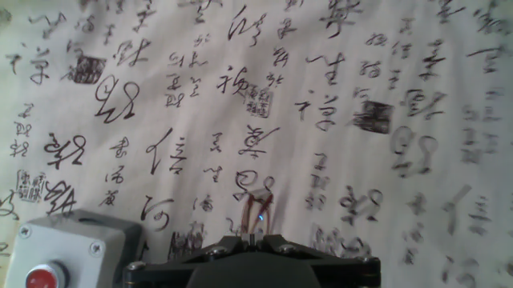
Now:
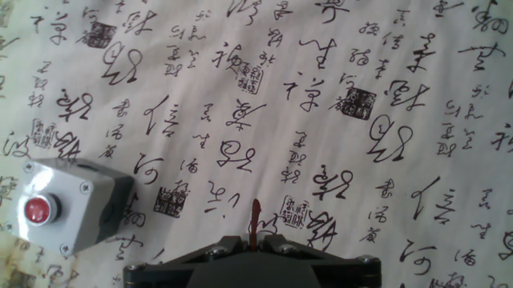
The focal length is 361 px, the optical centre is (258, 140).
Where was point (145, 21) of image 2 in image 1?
[139, 51]
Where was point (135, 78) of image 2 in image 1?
[133, 113]
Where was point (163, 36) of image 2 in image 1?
[160, 65]
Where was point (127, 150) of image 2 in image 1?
[131, 194]
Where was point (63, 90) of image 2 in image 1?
[51, 134]
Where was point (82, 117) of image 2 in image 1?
[75, 162]
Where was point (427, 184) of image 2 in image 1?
[458, 195]
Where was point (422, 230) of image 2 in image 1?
[460, 245]
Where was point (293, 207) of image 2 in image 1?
[323, 237]
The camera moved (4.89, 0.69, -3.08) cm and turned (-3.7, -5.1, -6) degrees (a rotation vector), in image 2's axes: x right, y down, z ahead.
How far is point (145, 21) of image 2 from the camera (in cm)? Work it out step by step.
Same point in image 1: (139, 51)
Lens distortion: small
Without the rotation = (139, 51) rotated by (3.7, 5.1, 6) degrees = (183, 18)
Shift in x = 183 - 145 = 38 px
Pixels from centre = 183 - 258 = -75 px
Depth = (focal length · move right - pixels from centre · move ahead) / shift = (361 · 4.89 - (-75) · (-3.08)) / 38 = (1765.29 - 231) / 38 = 1534.29 / 38 = 40.4 cm
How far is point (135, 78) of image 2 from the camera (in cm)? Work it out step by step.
Same point in image 1: (133, 113)
Lens distortion: small
Without the rotation = (133, 113) rotated by (3.7, 5.1, 6) degrees = (172, 79)
Shift in x = 172 - 135 = 37 px
Pixels from centre = 172 - 258 = -86 px
Depth = (focal length · move right - pixels from centre · move ahead) / shift = (361 · 4.89 - (-86) · (-3.08)) / 37 = (1765.29 - 264.88) / 37 = 1500.41 / 37 = 40.6 cm
